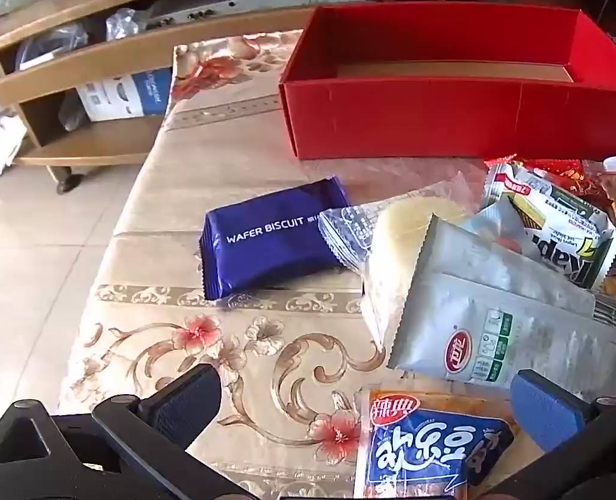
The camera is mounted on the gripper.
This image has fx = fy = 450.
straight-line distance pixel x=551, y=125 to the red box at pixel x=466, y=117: 0.07 m
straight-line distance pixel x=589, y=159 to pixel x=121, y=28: 0.60 m
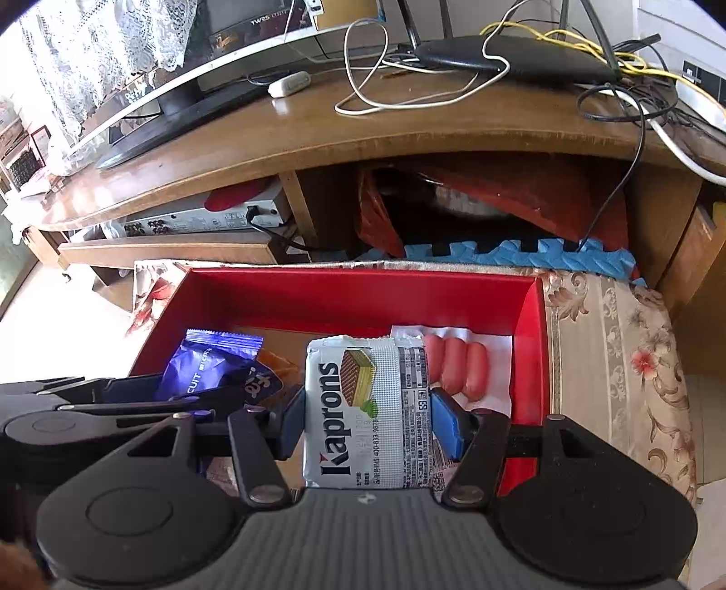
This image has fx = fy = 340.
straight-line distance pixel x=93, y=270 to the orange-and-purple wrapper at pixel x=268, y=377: 0.77 m
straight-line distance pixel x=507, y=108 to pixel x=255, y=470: 0.29 m
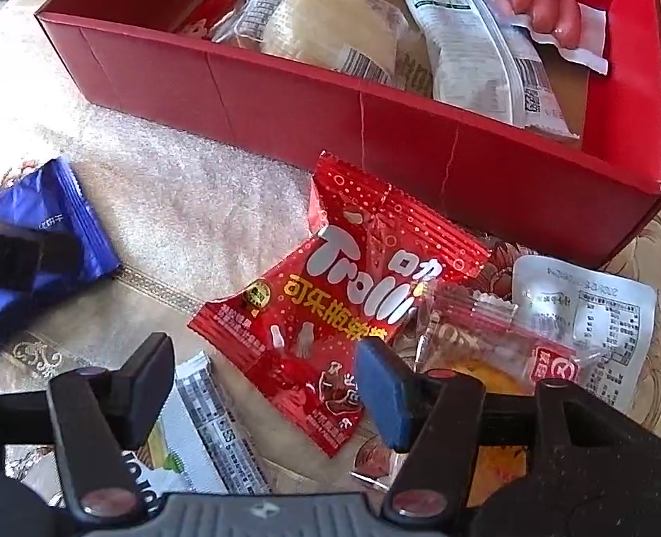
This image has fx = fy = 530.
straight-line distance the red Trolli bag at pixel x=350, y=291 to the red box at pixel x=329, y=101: 0.07 m
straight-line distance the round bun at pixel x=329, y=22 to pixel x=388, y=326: 0.13 m
